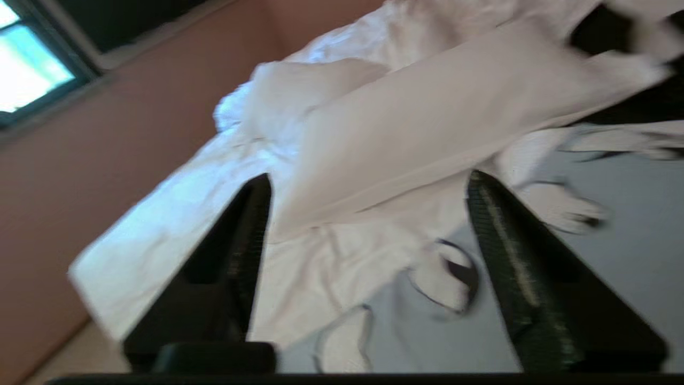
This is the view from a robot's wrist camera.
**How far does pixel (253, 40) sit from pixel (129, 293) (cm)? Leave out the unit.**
240.4

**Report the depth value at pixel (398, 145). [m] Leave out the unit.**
0.737

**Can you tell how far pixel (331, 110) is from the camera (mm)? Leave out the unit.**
929

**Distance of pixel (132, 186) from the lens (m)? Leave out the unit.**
2.228

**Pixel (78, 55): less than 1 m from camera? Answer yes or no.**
No.

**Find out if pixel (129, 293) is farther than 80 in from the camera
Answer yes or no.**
No.

